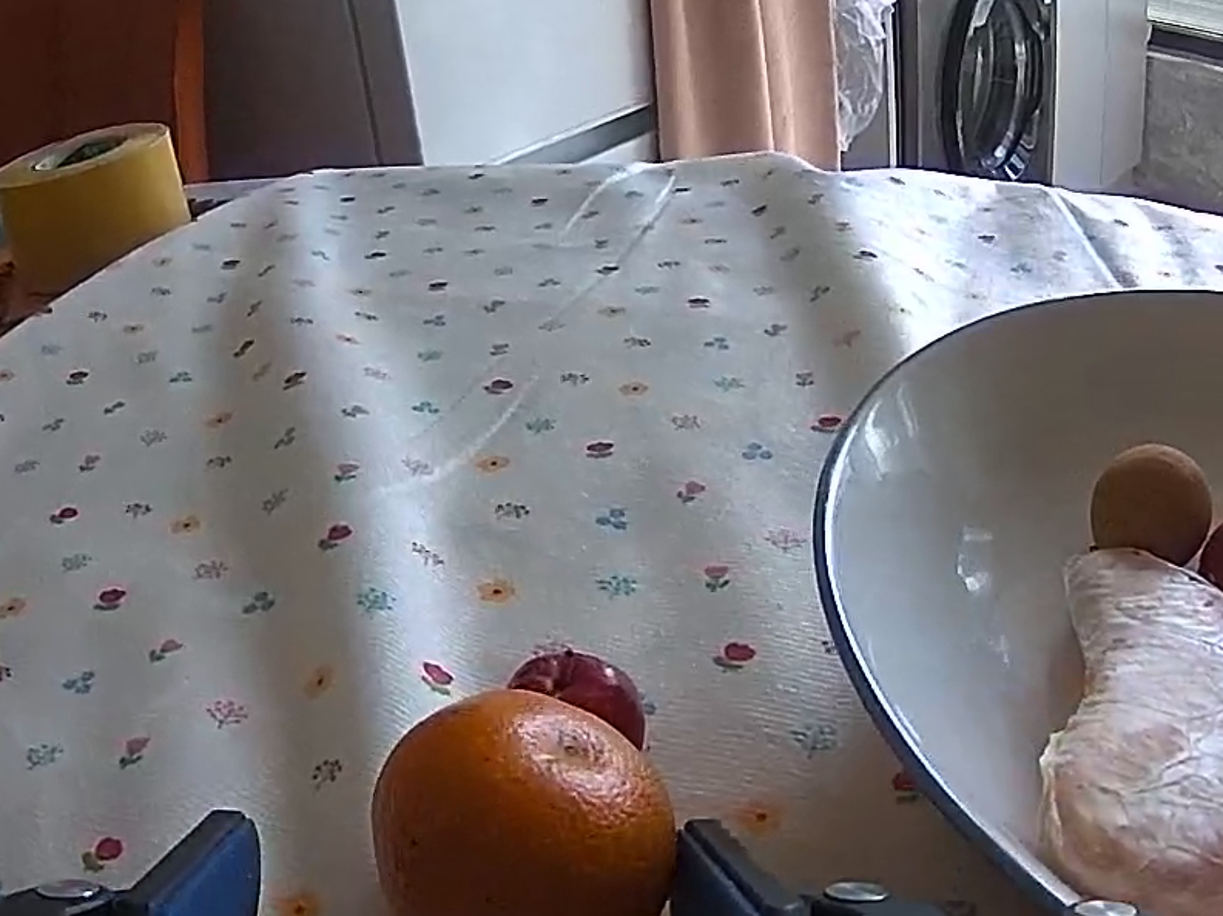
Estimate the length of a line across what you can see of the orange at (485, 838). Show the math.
Actual span ≈ 3.5 cm
Endpoints: (373, 838), (674, 838)
Span in the image = 674 - 373 = 301 px
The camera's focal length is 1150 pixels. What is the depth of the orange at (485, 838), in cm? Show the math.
Depth = focal length · actual span / span in the image = 1150 · 3.5 / 301 = 13.4 cm
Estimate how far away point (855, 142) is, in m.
1.407
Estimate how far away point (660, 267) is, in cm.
36.3
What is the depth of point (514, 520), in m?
0.253
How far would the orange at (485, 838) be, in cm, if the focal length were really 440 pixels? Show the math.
Depth = focal length · actual span / span in the image = 440 · 3.5 / 301 = 5.1 cm
